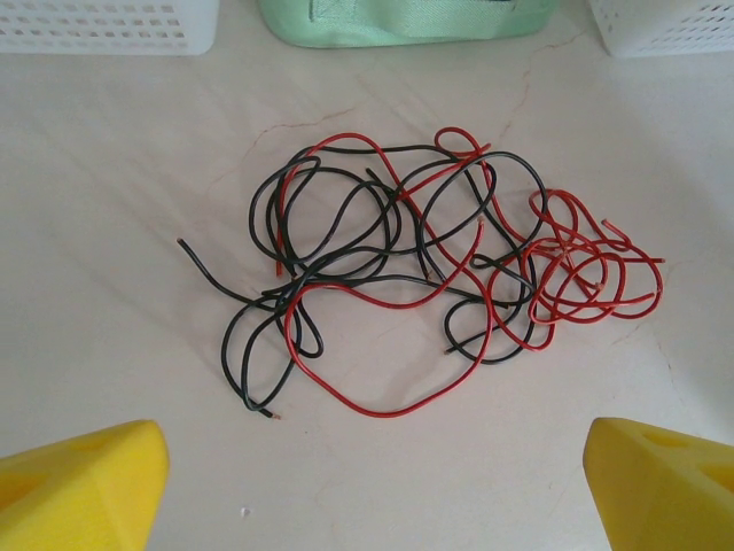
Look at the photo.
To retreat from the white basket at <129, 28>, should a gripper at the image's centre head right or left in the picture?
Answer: Right.
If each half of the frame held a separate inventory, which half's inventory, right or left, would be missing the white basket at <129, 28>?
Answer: Right.
